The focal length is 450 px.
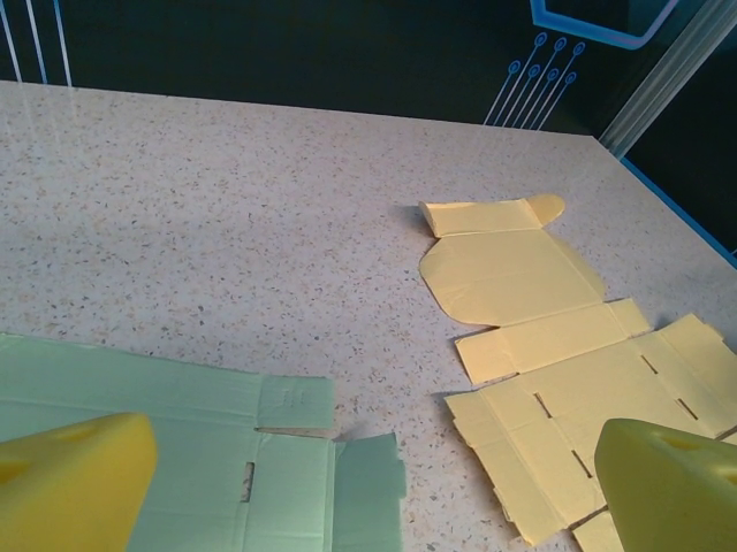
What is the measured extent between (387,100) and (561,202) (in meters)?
0.241

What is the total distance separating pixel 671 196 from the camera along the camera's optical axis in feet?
2.316

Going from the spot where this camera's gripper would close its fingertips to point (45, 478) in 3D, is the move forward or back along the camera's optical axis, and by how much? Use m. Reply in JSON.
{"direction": "back", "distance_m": 0.028}

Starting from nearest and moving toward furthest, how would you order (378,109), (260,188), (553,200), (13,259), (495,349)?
(13,259), (495,349), (260,188), (553,200), (378,109)

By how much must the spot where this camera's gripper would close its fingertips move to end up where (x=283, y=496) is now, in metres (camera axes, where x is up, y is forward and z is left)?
(-0.084, 0.144, 0.046)

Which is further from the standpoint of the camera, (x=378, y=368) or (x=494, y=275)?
(x=494, y=275)

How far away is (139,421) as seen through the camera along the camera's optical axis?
89 millimetres

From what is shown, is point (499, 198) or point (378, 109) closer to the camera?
point (499, 198)

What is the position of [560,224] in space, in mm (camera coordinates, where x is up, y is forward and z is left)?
(59, 522, -224)

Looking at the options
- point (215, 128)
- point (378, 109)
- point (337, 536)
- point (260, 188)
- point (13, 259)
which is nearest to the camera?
point (337, 536)

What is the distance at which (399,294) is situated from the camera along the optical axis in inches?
14.32

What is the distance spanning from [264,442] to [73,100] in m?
0.356

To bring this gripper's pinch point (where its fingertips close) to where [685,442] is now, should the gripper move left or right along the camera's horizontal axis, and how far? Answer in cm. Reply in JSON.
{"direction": "right", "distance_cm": 5.4}

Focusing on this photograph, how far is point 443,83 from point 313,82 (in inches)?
6.75

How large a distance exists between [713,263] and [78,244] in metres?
0.705

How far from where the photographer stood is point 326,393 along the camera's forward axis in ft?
0.936

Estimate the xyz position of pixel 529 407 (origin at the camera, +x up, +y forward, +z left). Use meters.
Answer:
(-0.097, 0.327, -0.118)

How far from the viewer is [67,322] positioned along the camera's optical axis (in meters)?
0.263

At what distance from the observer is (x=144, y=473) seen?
91 millimetres

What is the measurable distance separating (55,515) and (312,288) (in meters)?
0.274

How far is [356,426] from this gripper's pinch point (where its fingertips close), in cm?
19.4

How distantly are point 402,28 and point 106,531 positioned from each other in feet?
1.718

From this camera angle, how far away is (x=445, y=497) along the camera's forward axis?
0.264 m

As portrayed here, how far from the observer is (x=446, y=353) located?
1.112 ft

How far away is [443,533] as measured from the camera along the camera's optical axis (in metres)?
0.251

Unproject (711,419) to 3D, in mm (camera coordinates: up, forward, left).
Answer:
(-123, 380, -293)
